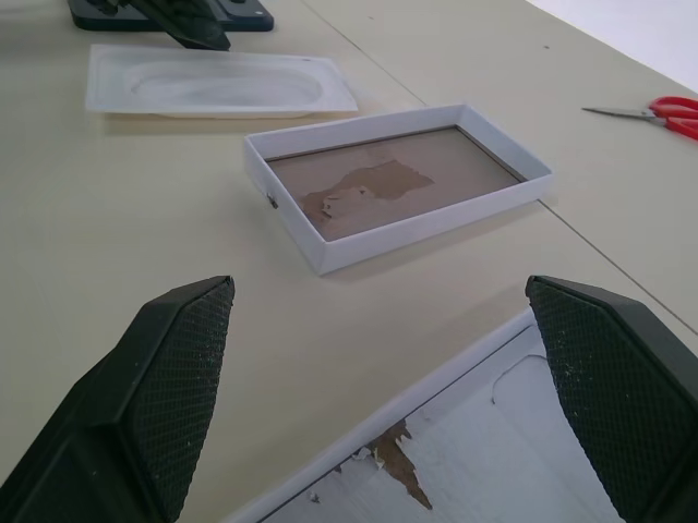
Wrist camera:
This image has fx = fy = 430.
Give the depth of point (429, 232) relative to the camera. I need it in cm. -> 24.3
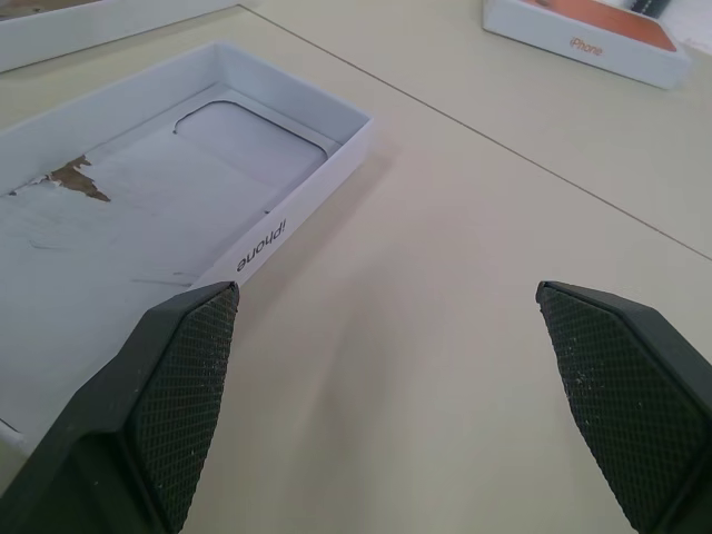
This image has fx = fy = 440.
Give the depth of point (254, 193) relative to the camera. I need it in cm. -> 20.5
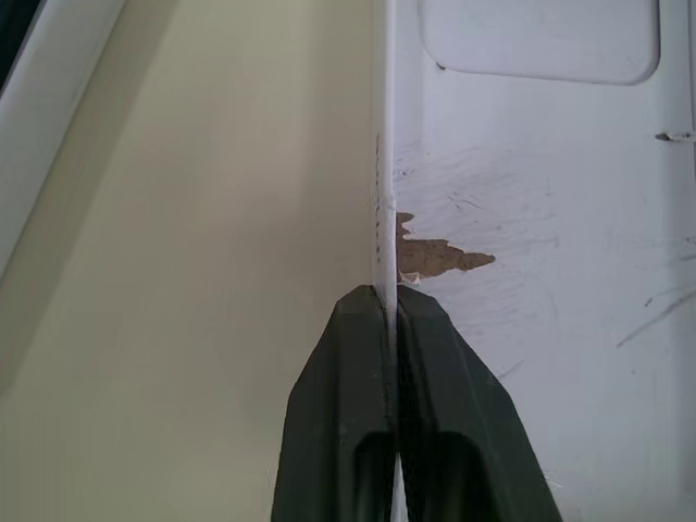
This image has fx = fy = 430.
Give the depth of point (643, 484) relative to the camera. I need it in cm. -> 11.9
